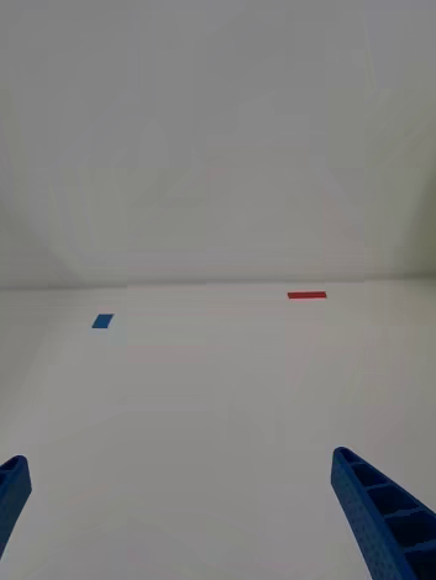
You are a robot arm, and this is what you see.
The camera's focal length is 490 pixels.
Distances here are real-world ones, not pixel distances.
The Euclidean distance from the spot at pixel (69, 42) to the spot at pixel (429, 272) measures 49.3 cm.
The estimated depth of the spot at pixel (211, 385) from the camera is 43.7 cm.
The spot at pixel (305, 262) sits 62.4 cm from the camera.
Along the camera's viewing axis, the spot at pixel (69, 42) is 51.9 cm out.
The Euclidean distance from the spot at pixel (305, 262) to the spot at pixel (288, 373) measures 21.3 cm.
